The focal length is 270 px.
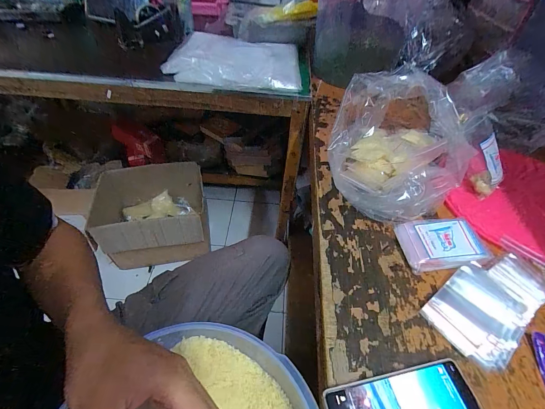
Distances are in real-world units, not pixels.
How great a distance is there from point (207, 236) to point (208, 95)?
62.7 cm

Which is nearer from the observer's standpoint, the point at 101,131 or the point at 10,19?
the point at 10,19

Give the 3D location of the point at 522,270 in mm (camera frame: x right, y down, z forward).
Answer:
(365, 97, 400)

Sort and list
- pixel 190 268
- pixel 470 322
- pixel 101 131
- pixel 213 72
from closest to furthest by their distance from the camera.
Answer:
pixel 470 322
pixel 190 268
pixel 213 72
pixel 101 131

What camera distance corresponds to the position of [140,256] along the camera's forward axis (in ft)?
3.863

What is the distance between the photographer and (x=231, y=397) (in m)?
0.344

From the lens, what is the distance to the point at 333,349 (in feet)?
1.131

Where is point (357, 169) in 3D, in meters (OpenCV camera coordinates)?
(0.160, -0.066, 0.517)

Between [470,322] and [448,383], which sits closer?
[448,383]

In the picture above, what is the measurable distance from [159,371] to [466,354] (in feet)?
1.173

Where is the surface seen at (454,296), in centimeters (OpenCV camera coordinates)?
(25.3, 12.7, 38.2)

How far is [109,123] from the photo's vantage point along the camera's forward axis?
135.4 cm

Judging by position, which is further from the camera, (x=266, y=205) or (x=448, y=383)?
(x=266, y=205)

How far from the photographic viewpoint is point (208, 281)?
51.1 cm

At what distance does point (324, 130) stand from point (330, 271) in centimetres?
36.7

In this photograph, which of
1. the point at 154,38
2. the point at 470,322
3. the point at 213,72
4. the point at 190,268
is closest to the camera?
the point at 470,322

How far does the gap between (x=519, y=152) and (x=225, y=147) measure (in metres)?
1.134

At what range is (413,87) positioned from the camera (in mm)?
557

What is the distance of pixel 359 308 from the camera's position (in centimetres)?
37.8

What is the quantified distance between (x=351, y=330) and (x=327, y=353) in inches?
1.72

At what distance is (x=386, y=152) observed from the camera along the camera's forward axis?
0.512 meters

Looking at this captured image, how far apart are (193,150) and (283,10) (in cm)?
84.5

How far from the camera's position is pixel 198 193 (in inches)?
54.76
